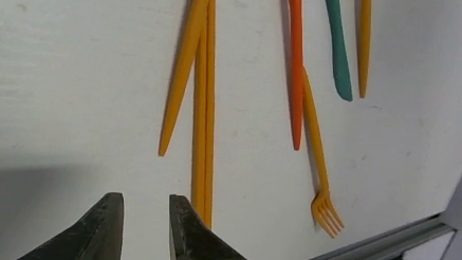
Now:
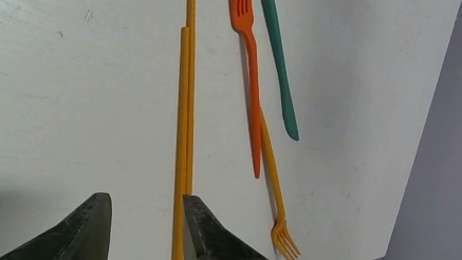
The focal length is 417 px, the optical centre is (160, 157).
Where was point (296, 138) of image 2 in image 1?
[349, 99]
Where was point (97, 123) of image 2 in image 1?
[87, 112]
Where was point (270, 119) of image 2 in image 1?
[316, 80]
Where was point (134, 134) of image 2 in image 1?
[137, 120]
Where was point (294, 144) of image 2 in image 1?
[346, 105]
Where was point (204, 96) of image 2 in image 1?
[229, 63]
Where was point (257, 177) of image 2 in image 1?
[296, 148]
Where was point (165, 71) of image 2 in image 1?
[176, 37]
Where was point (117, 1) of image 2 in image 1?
out of view
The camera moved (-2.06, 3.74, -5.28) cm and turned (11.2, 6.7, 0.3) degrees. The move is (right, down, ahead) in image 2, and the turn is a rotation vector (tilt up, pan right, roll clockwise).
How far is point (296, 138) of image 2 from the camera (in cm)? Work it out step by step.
In image 1: (349, 99)
Lens distortion: small
Without the rotation = (349, 99) rotated by (-11.2, -6.7, -0.3) degrees = (292, 181)
Parallax in y = 181 − 138 = 43 px
Pixels from centre = 181 − 157 = 24 px
Depth = (focal length × move down − pixels from centre × move ahead) ÷ parallax = (417 × 3.74 − 24 × (-5.28)) ÷ 43 = (1559.58 − (-126.72)) ÷ 43 = 1686.3 ÷ 43 = 39.2 cm
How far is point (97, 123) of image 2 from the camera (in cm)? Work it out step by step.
In image 1: (87, 112)
Lens distortion: small
Without the rotation = (87, 112) rotated by (-11.2, -6.7, -0.3) degrees = (35, 194)
Parallax in y = 194 − 123 = 71 px
Pixels from centre = 194 − 157 = 37 px
Depth = (focal length × move down − pixels from centre × move ahead) ÷ parallax = (417 × 3.74 − 37 × (-5.28)) ÷ 71 = (1559.58 − (-195.36)) ÷ 71 = 1754.94 ÷ 71 = 24.7 cm
